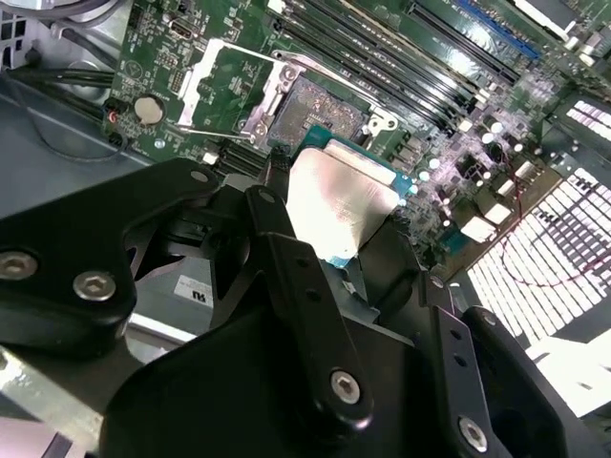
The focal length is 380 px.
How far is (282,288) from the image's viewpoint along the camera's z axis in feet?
0.249

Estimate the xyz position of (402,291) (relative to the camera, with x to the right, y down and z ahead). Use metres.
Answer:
(0.032, 0.021, 0.123)

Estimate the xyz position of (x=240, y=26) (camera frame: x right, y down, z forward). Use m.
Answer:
(-0.042, -0.132, 0.246)

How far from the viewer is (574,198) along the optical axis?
0.250 meters

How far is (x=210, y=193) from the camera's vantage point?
0.329 ft

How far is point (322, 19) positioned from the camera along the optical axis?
0.240 metres

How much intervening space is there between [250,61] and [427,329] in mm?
227

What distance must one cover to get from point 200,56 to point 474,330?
0.242 m

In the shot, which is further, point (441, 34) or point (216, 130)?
point (216, 130)

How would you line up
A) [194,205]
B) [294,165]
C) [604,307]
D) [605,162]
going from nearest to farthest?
1. [194,205]
2. [294,165]
3. [604,307]
4. [605,162]

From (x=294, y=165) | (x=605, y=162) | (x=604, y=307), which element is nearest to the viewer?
(x=294, y=165)

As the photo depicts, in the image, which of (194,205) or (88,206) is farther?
(194,205)

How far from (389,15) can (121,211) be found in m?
0.228

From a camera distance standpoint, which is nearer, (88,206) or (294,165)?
(88,206)

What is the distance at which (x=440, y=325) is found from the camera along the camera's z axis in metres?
0.091

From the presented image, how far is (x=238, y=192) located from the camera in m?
0.115

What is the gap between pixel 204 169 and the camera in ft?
0.352

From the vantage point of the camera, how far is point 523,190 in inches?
11.41

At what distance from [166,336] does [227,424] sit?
0.508 ft

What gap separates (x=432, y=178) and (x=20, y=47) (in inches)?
12.43

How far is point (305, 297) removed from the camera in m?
0.075

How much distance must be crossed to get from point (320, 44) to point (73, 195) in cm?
21.3

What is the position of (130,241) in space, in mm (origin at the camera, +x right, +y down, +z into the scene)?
(-36, 3, 78)
